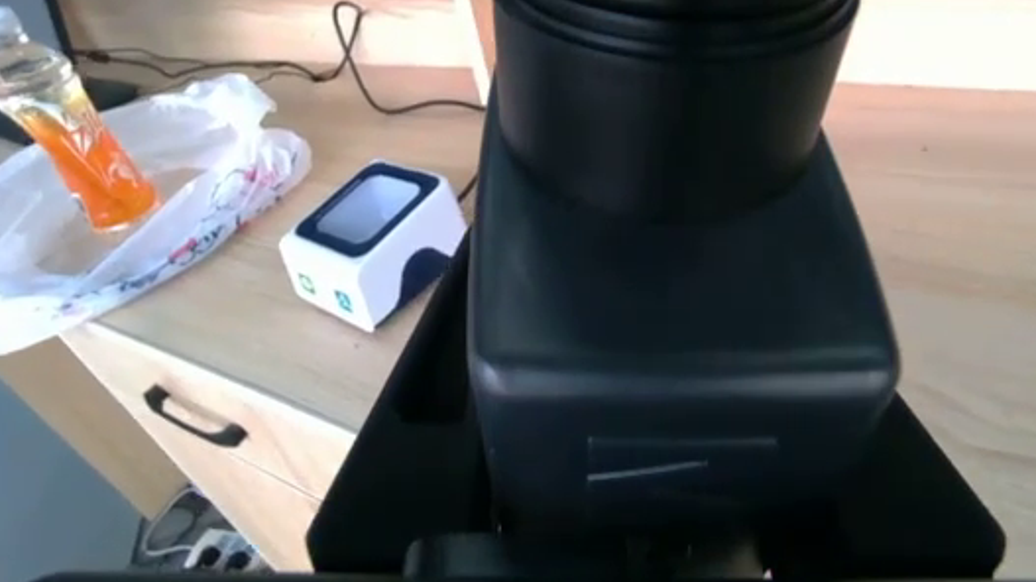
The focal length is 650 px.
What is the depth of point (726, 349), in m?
0.060
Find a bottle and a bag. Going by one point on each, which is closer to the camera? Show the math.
Bottle: at (30, 79), depth ≈ 53.3 cm
Bag: at (201, 126), depth ≈ 68.2 cm
Compare the depths: 53.3 < 68.2
Answer: bottle
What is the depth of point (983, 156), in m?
0.464
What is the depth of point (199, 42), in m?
1.015
